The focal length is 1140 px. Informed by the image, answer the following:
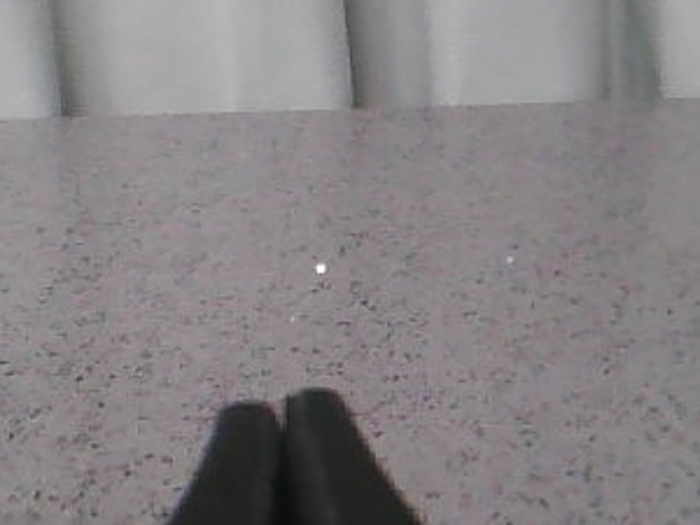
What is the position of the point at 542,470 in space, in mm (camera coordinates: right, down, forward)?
(52, 56, 323)

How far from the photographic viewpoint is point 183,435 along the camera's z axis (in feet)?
1.13

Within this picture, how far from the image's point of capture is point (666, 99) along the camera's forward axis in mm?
617

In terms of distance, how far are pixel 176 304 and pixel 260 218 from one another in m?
0.08

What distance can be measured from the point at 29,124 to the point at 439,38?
232 mm

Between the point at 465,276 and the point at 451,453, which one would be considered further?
the point at 465,276

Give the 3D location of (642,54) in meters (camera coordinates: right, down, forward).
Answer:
(0.159, -0.114, 0.627)

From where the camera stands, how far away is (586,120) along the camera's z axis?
0.59 metres

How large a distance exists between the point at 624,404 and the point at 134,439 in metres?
0.15

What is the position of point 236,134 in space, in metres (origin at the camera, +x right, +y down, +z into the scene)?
(-0.060, -0.068, 0.595)

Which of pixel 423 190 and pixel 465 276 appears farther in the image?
pixel 423 190

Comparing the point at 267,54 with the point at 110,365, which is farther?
the point at 267,54

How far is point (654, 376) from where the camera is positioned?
1.197 feet

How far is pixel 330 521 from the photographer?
8.9 cm

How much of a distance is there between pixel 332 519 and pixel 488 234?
383mm

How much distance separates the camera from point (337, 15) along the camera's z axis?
0.61 meters

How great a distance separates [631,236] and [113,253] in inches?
8.19

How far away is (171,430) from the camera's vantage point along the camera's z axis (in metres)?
0.35

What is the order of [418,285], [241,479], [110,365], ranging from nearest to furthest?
[241,479] → [110,365] → [418,285]

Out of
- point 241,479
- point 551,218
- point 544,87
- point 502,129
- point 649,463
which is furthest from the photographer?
point 544,87

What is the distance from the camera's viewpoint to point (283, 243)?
1.526ft

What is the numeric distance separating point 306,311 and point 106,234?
0.383 feet

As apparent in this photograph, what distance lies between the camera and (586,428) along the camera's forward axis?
0.34 metres
